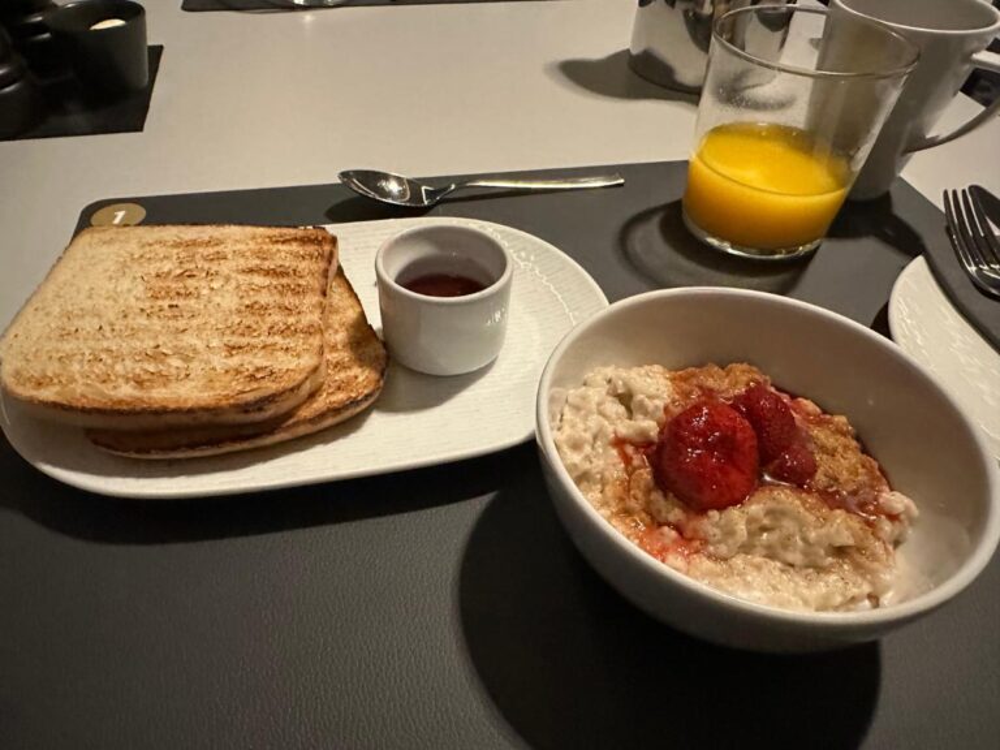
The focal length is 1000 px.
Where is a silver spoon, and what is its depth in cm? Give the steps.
Location: (432, 195)
Edges: (347, 185), (623, 182)
Size in the image = √((623 - 347)² + (185 - 182)²) = 276 px
Real size ≈ 13.7 cm
Distance = focal length × real size / size in the image = 1000 × 13.7 / 276 = 49.6 cm
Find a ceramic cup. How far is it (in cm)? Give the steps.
Location: (438, 315)
Edges: (439, 225), (448, 374)
Size in the image = √((448 - 439)² + (374 - 225)²) = 149 px
Real size ≈ 5.7 cm
Distance = focal length × real size / size in the image = 1000 × 5.7 / 149 = 38.3 cm
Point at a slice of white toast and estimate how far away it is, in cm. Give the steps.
Location: (309, 418)
Edges: (106, 449), (382, 345)
Size in the image = √((382 - 106)² + (449 - 345)²) = 295 px
Real size ≈ 10.6 cm
Distance = focal length × real size / size in the image = 1000 × 10.6 / 295 = 35.9 cm
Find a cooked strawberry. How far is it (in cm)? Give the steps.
Location: (707, 456)
Edges: (699, 401), (715, 508)
Size in the image = √((715 - 699)² + (508 - 401)²) = 108 px
Real size ≈ 3.3 cm
Distance = focal length × real size / size in the image = 1000 × 3.3 / 108 = 30.6 cm
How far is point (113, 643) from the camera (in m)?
0.306
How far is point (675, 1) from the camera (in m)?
0.597
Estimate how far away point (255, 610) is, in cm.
31.6
